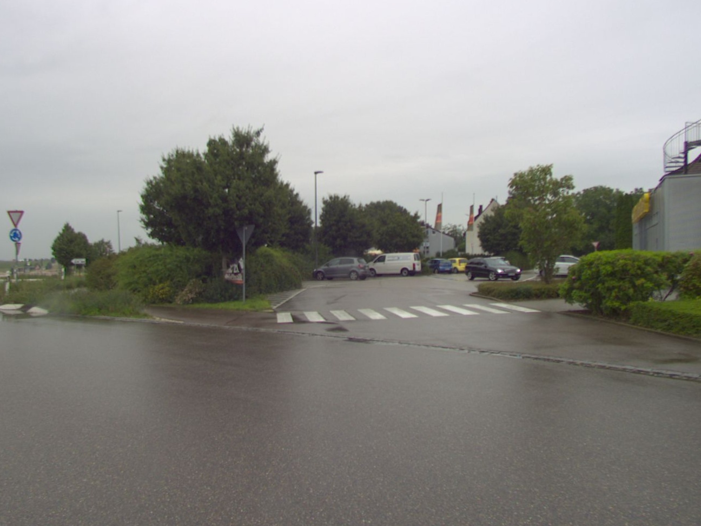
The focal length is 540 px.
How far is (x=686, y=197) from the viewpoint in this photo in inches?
782

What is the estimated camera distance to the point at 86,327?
53.3 feet

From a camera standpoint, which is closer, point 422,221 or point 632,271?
point 632,271

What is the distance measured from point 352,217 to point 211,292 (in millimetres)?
26594

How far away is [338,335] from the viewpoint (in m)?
11.2

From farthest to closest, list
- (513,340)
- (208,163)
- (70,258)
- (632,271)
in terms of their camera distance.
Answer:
1. (70,258)
2. (208,163)
3. (632,271)
4. (513,340)

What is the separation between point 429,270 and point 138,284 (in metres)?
32.5

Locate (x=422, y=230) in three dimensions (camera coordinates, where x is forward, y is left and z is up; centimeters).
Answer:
(5318, -685, 305)

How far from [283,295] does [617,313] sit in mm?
13750

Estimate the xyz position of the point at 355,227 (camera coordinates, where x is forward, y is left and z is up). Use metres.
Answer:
(45.37, -0.34, 2.87)

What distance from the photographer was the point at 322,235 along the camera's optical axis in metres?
46.2

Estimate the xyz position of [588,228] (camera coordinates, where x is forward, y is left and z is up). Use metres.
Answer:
(18.26, -7.63, 1.10)

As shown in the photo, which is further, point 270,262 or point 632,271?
point 270,262

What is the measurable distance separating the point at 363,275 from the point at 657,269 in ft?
83.7

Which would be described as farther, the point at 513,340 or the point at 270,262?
the point at 270,262

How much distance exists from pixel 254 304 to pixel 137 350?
8956 mm

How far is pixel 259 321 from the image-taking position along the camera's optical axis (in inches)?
551

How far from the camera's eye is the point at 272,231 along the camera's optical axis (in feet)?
65.7

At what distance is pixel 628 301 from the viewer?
12138 millimetres

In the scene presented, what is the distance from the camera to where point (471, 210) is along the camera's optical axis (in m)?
77.8

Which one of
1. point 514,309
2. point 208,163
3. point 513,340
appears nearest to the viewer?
point 513,340

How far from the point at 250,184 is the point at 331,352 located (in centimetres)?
1083

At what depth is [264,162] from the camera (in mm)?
19259
